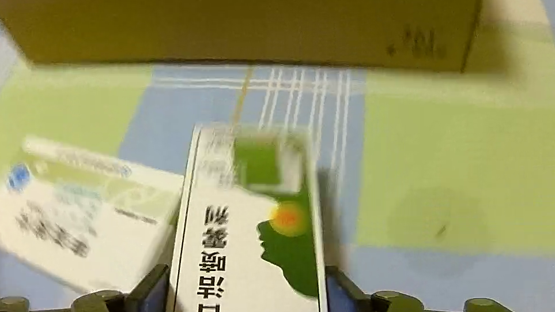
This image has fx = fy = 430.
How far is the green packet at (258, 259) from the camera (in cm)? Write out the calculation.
Actual size ~ 4.7 cm
Edge pixels: (172, 259), (323, 259)
Size in pixels = 323 - 172 = 151 px
Distance = focal length * actual size / size in pixels = 430 * 4.7 / 151 = 13.4 cm
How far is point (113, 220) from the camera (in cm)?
20.5
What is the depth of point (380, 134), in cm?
23.5
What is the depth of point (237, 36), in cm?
25.7
